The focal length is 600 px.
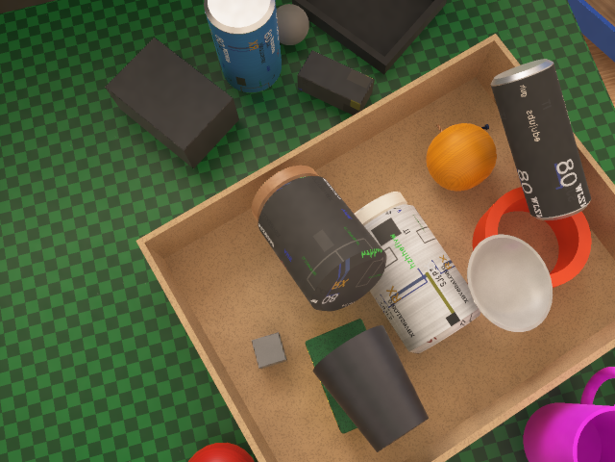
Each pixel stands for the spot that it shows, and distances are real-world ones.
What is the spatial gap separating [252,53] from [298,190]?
6.33 inches

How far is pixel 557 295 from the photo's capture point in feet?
1.966

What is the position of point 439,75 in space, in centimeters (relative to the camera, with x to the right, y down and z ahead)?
(13.0, -15.3, 59.2)

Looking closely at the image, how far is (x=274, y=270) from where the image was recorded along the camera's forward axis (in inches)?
23.98

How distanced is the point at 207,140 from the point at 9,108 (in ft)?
0.763

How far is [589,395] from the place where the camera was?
0.548 metres

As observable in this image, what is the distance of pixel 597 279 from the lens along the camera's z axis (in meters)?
0.603

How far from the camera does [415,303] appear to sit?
52.4 cm

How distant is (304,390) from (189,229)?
19.0 centimetres

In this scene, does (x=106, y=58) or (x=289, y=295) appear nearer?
(x=289, y=295)

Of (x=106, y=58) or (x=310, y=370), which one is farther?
(x=106, y=58)

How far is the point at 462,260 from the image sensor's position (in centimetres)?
60.9

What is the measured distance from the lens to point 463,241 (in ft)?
2.016

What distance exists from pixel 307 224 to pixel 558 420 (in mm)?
269

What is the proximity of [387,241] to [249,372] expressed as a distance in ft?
0.616

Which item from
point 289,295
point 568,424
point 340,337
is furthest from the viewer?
point 289,295

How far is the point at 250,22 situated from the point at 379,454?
417 mm

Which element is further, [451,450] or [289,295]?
[289,295]

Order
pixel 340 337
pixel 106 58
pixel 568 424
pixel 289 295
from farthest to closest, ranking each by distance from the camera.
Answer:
pixel 106 58
pixel 289 295
pixel 340 337
pixel 568 424

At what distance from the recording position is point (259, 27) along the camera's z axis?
54.9 cm

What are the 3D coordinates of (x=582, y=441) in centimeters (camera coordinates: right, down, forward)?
(25.8, 19.7, 56.4)

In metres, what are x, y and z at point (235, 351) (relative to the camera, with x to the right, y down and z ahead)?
(-0.070, 0.118, 0.589)

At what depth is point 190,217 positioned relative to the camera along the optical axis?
552 millimetres
